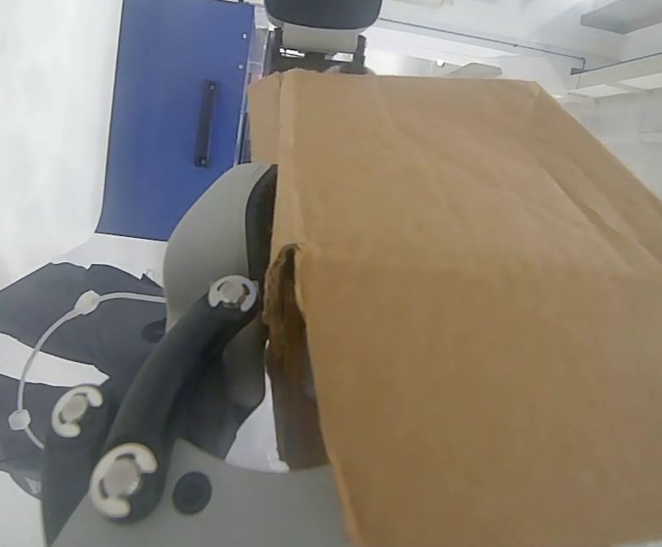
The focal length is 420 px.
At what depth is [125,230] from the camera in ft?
2.04

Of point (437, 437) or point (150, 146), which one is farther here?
point (150, 146)

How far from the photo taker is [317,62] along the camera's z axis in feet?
0.65

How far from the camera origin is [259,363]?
9.1cm

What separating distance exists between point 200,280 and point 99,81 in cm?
51.3

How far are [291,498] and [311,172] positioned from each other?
59mm

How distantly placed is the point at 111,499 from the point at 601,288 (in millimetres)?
85

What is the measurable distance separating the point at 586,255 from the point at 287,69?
0.17 meters

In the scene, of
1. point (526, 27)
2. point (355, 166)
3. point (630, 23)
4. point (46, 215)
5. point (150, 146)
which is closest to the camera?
point (355, 166)

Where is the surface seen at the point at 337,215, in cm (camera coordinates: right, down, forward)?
(0.1, -1.1, 8.0)

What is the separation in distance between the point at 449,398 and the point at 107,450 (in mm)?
53

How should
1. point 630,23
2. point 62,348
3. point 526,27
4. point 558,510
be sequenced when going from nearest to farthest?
point 558,510 → point 62,348 → point 630,23 → point 526,27

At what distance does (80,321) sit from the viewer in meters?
0.88

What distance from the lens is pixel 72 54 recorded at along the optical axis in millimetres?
391

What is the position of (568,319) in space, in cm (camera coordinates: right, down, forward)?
(4.0, 0.8, 7.5)

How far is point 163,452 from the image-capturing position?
0.07 metres

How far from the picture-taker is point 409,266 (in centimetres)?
7.4

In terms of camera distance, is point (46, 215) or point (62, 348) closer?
point (46, 215)

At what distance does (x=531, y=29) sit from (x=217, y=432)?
7.42 m

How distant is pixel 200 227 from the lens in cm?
10.8

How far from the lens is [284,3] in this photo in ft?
0.60

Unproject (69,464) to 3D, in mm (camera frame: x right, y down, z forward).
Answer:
(-41, 30, 65)

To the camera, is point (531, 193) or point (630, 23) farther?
point (630, 23)
